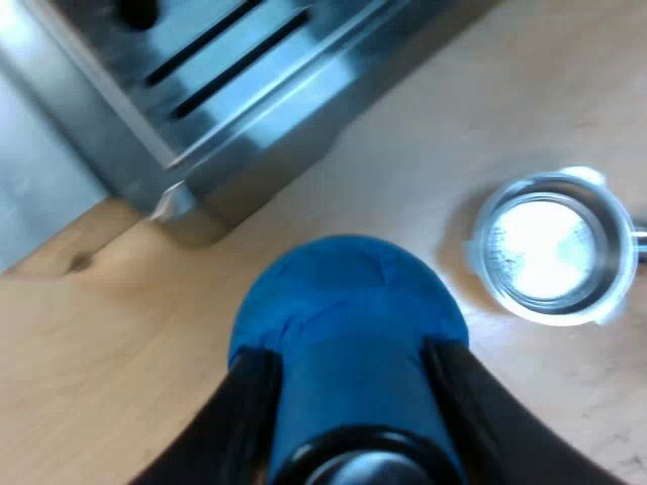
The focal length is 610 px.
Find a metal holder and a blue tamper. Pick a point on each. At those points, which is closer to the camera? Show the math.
Metal holder: at (551, 247), depth ≈ 25.5 cm
Blue tamper: at (350, 304), depth ≈ 11.2 cm
Comparison: 11.2 < 25.5
Closer: blue tamper
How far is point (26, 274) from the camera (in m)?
0.280
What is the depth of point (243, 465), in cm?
8.3
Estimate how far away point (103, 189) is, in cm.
23.1
